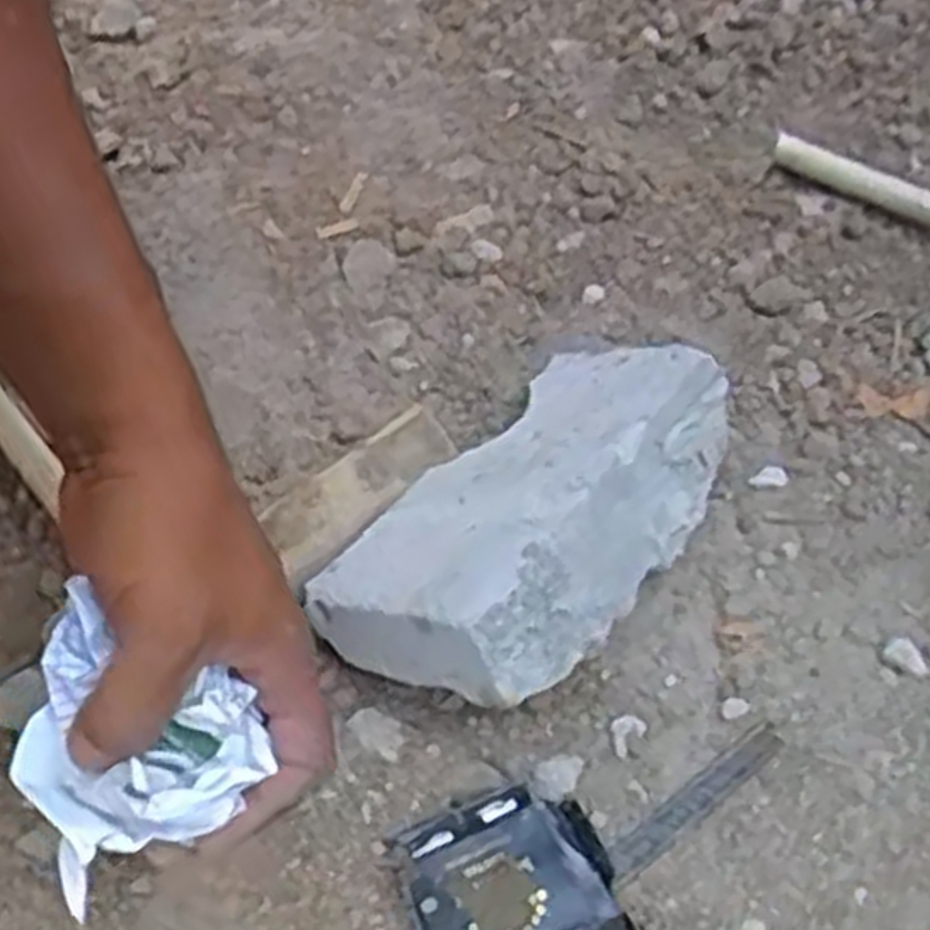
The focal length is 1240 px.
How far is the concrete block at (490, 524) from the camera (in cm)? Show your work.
Endpoints: (366, 673), (708, 355)
Real span: about 20.3 cm
Apparent span = sqrt((708 - 366)^2 + (673 - 355)^2) = 467 px
Distance = focal length * real span / apparent span = 1240 * 20.3 / 467 = 53.9 cm
